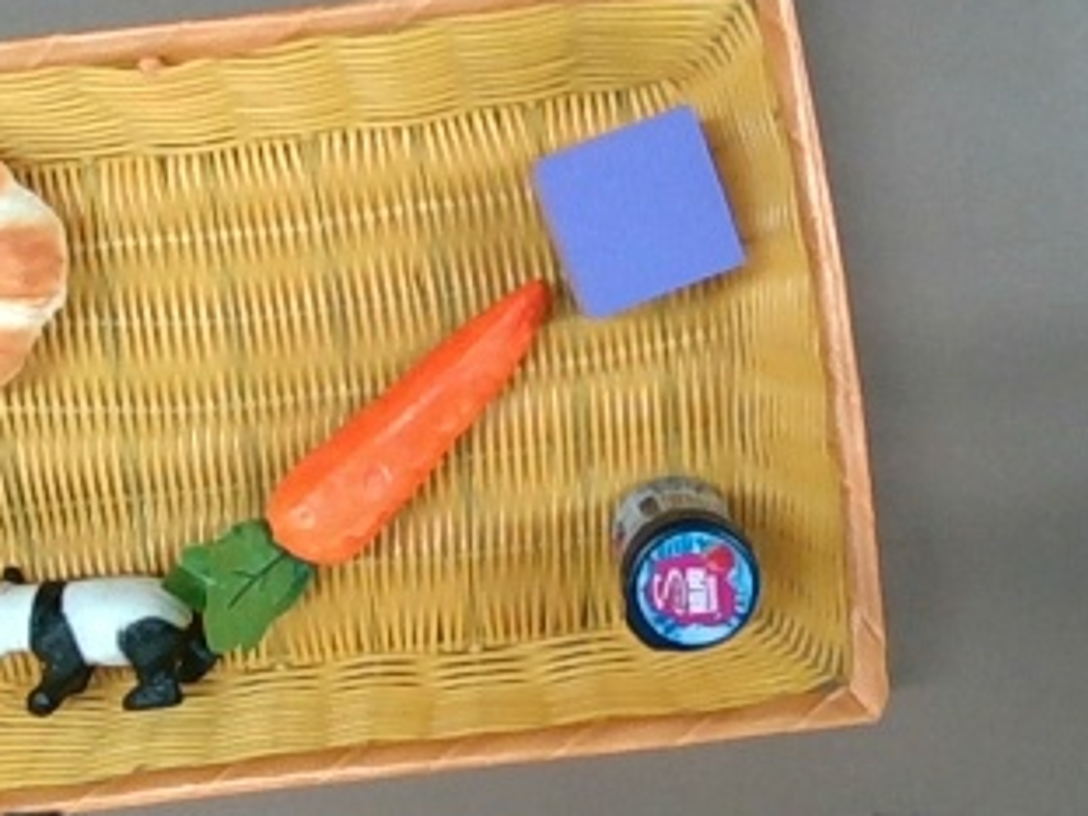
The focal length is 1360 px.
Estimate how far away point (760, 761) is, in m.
0.562
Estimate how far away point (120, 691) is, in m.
0.552
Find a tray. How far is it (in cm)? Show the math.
Position in the image: (823, 337)
Edge pixels: (249, 19), (341, 777)
Span in pixels = √((341 − 249)² + (777 − 19)²) = 764 px
Physical span ≈ 27.6 cm
Distance = focal length × physical span ÷ span in pixels = 1360 × 27.6 ÷ 764 = 49.1 cm
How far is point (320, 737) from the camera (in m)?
0.514
